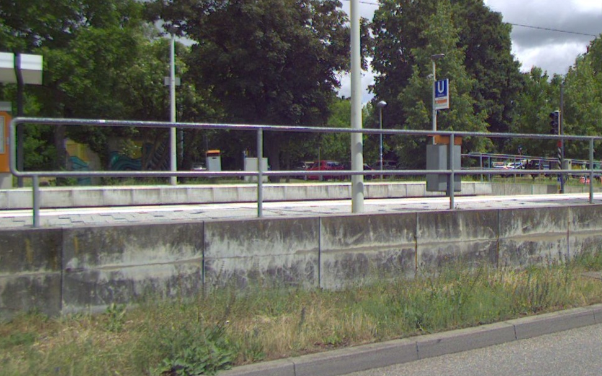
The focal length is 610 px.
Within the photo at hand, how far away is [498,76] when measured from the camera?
112 ft

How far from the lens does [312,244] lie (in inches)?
253

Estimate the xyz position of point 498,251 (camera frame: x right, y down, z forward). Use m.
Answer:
(2.45, 0.76, 7.35)

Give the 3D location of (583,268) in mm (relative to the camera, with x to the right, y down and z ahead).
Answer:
(3466, 959, 7170)

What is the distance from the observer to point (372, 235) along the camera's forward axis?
265 inches

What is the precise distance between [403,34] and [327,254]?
3297 cm

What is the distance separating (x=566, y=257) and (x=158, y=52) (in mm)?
27971

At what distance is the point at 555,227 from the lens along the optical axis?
304 inches

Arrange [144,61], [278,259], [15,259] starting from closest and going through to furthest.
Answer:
[15,259]
[278,259]
[144,61]

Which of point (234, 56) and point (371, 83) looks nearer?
point (234, 56)

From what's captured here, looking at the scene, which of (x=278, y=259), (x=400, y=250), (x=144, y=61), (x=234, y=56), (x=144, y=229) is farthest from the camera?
(x=144, y=61)

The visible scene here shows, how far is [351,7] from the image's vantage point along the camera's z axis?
22.2 feet

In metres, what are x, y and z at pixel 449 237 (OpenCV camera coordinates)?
(1.76, 0.57, 7.08)

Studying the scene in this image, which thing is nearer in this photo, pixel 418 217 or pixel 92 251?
pixel 92 251

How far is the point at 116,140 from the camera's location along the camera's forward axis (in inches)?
1324

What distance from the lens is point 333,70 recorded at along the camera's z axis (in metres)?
28.1

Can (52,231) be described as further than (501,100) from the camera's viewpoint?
No

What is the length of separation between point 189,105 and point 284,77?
8.13 metres

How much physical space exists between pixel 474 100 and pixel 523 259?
27.8 meters

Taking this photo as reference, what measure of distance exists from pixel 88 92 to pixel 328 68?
10.2 metres

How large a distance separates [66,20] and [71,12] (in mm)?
1618

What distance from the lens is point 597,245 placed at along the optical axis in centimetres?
781

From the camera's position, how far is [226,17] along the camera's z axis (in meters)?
23.0
